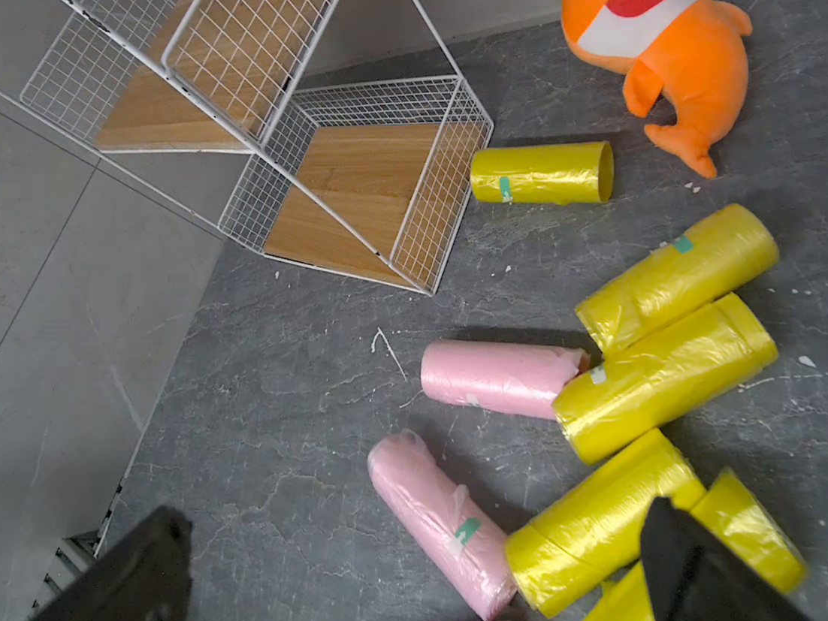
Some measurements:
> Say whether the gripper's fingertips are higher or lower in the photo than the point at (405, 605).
In the photo, the gripper's fingertips appear higher than the point at (405, 605).
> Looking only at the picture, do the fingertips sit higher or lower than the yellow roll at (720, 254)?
In the picture, the fingertips appear lower than the yellow roll at (720, 254).
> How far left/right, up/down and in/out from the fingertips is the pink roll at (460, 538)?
That's 22mm to the right, 252mm down and 173mm forward.
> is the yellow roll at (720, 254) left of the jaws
no
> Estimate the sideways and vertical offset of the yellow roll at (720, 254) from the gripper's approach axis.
Aligning the claw with the yellow roll at (720, 254) in the gripper's frame takes 201mm to the right and 76mm down.
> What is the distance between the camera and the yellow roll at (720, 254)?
Looks like 350mm.
